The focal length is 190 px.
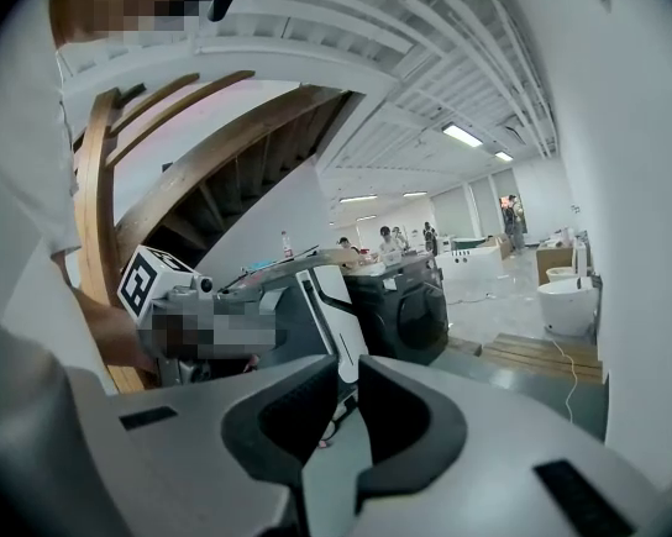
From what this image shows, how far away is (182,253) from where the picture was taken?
61.35 inches

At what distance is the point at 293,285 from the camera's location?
3.107 ft

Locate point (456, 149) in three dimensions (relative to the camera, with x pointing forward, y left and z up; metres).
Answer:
(3.119, -2.530, 2.560)

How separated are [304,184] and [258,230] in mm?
883

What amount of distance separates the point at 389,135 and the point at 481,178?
4008 mm

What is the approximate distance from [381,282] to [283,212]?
1653 mm

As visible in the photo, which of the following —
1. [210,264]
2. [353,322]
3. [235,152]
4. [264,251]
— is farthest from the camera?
[264,251]

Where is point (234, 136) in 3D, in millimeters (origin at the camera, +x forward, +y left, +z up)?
(871, 591, 744)

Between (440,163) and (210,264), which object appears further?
(440,163)

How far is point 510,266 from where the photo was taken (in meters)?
3.38

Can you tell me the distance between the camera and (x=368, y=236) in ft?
18.60

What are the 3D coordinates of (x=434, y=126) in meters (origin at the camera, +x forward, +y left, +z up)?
(2.000, -1.320, 1.978)

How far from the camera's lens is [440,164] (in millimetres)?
3913

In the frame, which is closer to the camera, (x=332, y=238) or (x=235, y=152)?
(x=235, y=152)

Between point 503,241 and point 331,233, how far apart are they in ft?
15.50

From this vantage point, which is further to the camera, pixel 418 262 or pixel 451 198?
pixel 451 198

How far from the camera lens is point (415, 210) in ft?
17.71

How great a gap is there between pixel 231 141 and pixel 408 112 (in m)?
2.21

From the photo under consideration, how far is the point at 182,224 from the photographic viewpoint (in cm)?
111.0

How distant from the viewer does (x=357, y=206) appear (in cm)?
520.3

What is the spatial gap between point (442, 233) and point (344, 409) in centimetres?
586.7

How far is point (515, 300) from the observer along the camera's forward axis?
205.5 centimetres

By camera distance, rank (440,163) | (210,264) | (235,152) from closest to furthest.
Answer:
(235,152), (210,264), (440,163)
